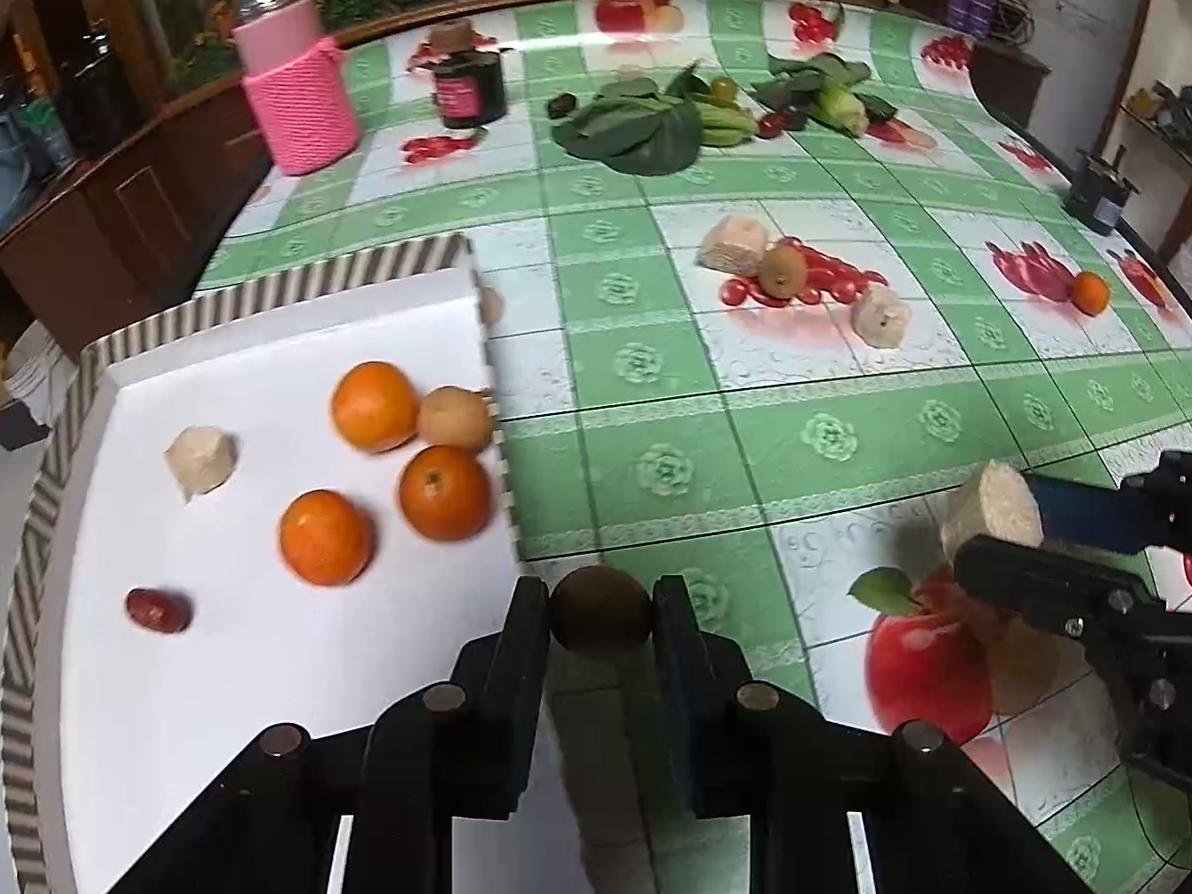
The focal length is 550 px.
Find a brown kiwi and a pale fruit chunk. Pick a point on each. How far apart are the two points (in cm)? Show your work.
Brown kiwi: pixel (600, 611), depth: about 11.2 cm
Pale fruit chunk: pixel (199, 462), depth: about 17.9 cm
Offset across the image: about 16.4 cm
Depth offset = 17.9 - 11.2 = 6.7 cm
Straight-line distance = sqrt(offset across the image^2 + depth offset^2) = sqrt(16.4^2 + 6.7^2) = 17.7 cm
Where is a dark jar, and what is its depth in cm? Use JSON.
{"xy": [469, 85], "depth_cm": 34.3}
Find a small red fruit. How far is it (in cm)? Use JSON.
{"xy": [158, 608], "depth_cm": 14.6}
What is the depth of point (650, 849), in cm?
12.7
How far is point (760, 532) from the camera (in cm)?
18.1
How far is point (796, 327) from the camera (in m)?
0.235
